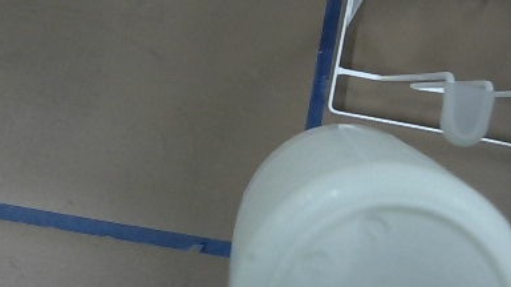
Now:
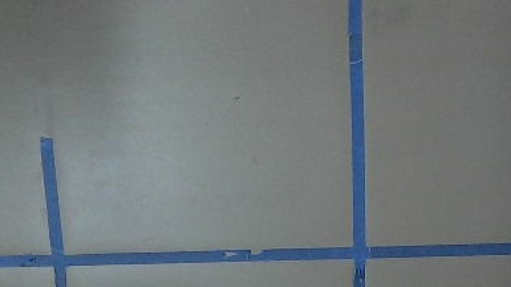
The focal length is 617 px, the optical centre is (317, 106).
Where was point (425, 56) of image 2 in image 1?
out of view
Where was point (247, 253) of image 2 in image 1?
out of view
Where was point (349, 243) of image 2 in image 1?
out of view
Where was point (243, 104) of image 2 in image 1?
out of view
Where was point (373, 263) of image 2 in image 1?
out of view
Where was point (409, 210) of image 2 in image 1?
out of view
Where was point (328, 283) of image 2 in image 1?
out of view
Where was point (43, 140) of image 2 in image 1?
out of view
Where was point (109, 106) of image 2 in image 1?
out of view
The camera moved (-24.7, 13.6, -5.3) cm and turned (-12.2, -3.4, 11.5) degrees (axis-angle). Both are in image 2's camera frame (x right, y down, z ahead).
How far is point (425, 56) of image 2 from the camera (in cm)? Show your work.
Same point in image 1: out of view, so can't triangulate
Estimated depth ~ 47.7 cm
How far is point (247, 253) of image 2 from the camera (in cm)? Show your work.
Same point in image 1: out of view, so can't triangulate
Estimated depth ~ 50.4 cm
